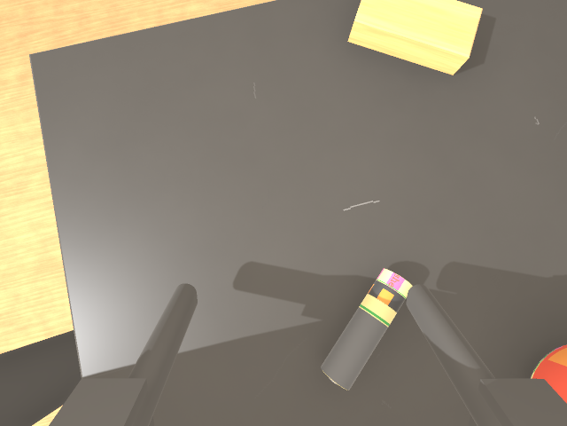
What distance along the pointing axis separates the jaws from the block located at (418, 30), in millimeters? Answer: approx. 79 mm
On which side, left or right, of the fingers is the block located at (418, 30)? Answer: right
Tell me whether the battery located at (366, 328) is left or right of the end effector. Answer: right
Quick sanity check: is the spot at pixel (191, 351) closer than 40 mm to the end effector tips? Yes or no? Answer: no
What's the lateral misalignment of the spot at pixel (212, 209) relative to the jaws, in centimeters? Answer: 5 cm left
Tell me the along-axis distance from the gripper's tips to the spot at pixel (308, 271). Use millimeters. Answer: approx. 28 mm
